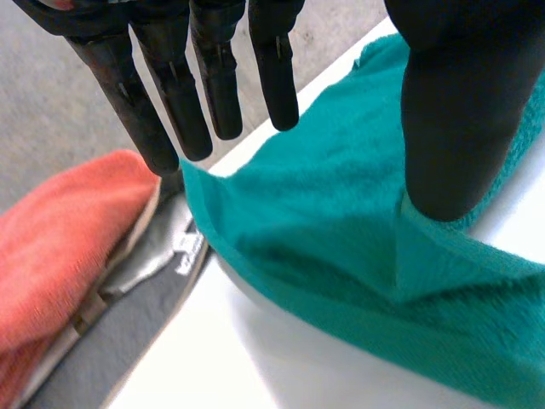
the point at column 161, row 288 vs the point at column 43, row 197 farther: the point at column 43, row 197
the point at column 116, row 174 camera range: 38.7 cm
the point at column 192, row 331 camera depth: 23.0 cm
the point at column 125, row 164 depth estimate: 39.8 cm
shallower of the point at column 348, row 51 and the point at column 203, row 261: the point at column 203, row 261
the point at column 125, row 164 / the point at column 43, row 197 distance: 9.5 cm
